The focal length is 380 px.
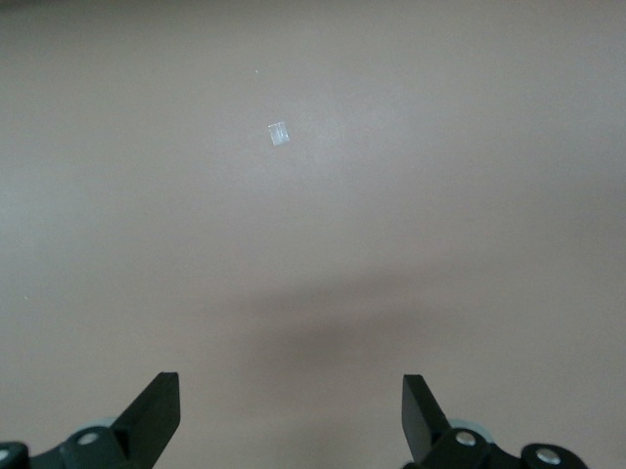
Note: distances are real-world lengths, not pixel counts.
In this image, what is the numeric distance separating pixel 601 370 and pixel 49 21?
976mm

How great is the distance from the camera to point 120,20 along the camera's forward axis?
0.541 m

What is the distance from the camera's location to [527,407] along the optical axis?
59.2 centimetres

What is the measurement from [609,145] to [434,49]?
28.5 centimetres

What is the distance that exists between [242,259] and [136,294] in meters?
0.180

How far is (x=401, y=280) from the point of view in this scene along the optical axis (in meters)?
0.575

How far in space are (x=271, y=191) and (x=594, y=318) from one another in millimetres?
524

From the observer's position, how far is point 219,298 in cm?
59.1

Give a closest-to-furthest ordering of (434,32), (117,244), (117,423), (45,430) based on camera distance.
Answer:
(117,423) → (434,32) → (117,244) → (45,430)

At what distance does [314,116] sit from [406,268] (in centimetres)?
26.2

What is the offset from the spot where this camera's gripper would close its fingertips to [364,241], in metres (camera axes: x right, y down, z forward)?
(0.083, -0.058, 0.405)

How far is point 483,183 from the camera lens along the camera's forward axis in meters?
0.550

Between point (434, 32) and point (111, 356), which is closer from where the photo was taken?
point (434, 32)

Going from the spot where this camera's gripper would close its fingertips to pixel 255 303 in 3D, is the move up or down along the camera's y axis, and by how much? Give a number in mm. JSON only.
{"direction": "down", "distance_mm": 38}

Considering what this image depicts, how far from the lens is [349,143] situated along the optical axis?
21.67 inches

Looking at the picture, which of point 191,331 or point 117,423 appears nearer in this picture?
point 117,423

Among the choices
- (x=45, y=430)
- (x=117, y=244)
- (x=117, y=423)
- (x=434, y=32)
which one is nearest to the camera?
(x=117, y=423)

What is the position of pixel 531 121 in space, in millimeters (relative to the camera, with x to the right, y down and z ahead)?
(307, -167, 536)

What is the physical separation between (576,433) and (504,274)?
0.942ft

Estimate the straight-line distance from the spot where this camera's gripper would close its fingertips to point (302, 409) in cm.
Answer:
49.5

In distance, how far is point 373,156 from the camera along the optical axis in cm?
55.2

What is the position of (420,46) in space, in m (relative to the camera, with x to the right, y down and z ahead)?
(0.146, -0.270, 0.528)

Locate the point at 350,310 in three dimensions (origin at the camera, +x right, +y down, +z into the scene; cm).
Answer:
(5.3, 11.0, 58.4)

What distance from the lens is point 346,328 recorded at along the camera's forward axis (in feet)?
1.932

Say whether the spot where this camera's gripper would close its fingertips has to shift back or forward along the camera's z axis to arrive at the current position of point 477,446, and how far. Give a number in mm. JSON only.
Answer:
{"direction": "back", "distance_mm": 63}

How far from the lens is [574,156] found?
539mm
